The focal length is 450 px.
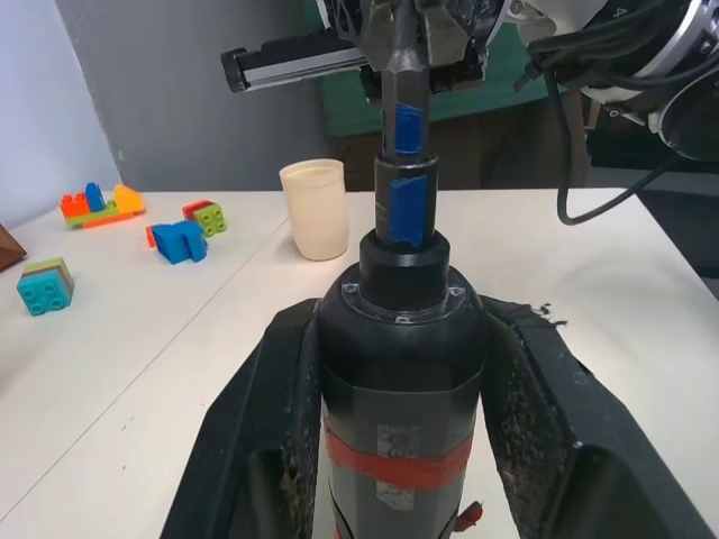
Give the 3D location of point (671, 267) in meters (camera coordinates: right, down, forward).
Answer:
(0.289, -0.006, 0.404)

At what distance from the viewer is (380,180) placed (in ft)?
0.24

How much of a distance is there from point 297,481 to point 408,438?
2.5 cm

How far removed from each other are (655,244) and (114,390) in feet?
1.70

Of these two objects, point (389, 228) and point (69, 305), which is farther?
point (69, 305)

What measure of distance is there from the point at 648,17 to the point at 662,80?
4.6 cm

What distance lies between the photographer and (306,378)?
0.07 m

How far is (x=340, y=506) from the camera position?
0.329 feet

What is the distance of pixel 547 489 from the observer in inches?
2.42

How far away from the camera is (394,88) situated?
0.224 ft

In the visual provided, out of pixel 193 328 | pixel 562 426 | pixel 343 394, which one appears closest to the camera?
pixel 562 426

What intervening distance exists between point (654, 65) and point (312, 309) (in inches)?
10.29

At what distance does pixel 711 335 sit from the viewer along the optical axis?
0.32 meters

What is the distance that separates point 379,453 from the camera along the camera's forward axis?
0.08 metres

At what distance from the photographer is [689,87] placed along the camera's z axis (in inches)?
9.79

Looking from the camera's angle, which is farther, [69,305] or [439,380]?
[69,305]

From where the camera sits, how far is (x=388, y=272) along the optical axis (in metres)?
0.07

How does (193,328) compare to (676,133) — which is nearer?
(676,133)

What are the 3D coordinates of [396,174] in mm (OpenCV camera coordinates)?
(6, -16, 70)

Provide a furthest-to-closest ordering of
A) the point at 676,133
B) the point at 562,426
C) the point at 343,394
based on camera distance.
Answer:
the point at 676,133 > the point at 343,394 > the point at 562,426

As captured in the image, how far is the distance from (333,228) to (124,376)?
24.6 centimetres

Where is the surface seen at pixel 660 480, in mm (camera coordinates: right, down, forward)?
(38, 26, 55)

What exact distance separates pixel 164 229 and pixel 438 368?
541mm
